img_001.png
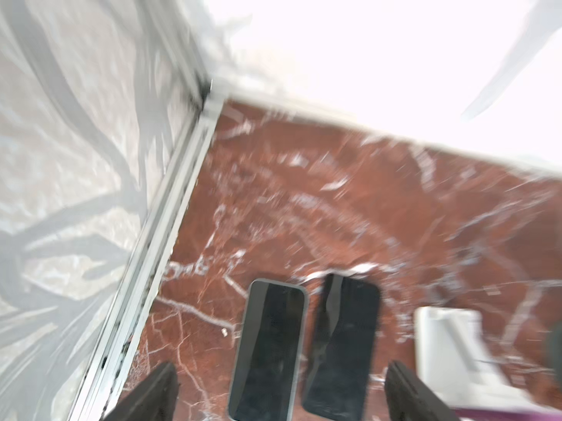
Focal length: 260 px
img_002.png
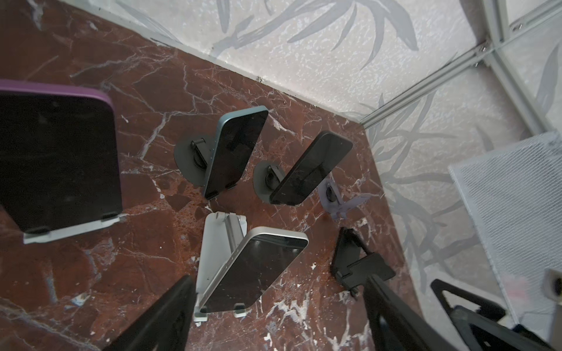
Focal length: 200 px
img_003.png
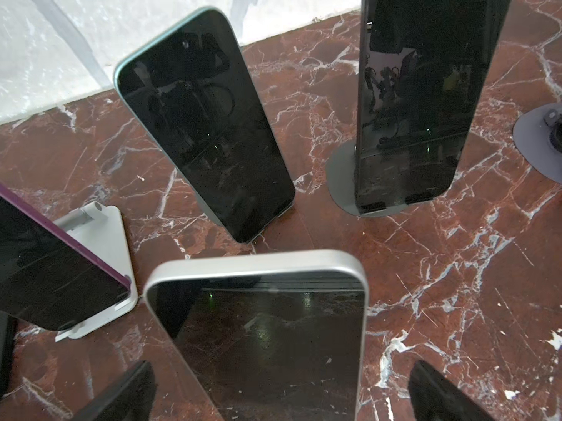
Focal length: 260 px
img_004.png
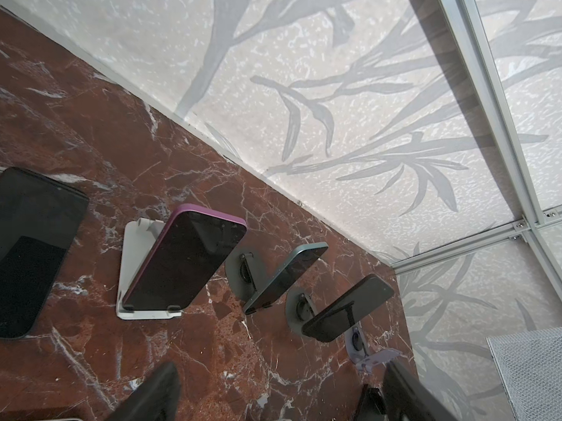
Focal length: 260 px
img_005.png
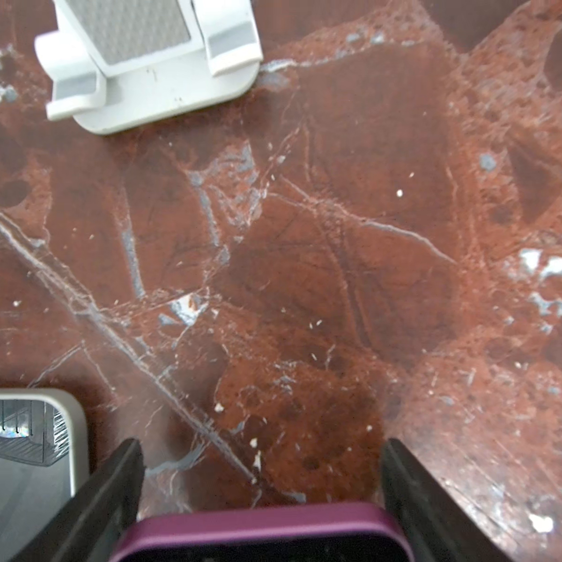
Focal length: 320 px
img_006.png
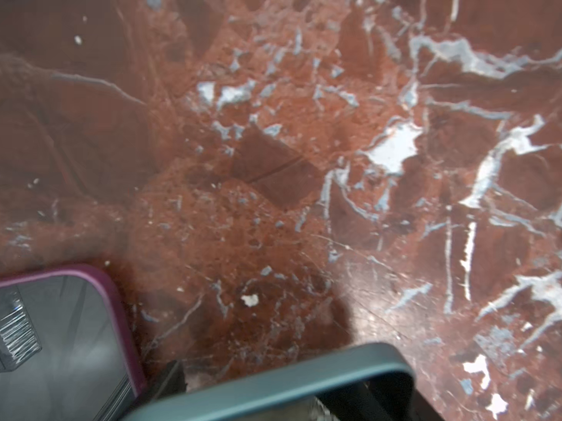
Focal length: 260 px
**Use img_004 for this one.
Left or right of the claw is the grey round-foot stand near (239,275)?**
Horizontally, the grey round-foot stand near (239,275) is offset from the gripper to the left.

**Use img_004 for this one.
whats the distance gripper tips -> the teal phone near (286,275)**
Distance from the fingertips to the teal phone near (286,275): 25.9 cm.

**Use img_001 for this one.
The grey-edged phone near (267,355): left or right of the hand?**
For alignment with the grey-edged phone near (267,355), the direction of travel is left.

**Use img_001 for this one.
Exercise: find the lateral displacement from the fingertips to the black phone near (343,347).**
The left-right offset of the black phone near (343,347) with respect to the end effector is 7.3 cm to the right.

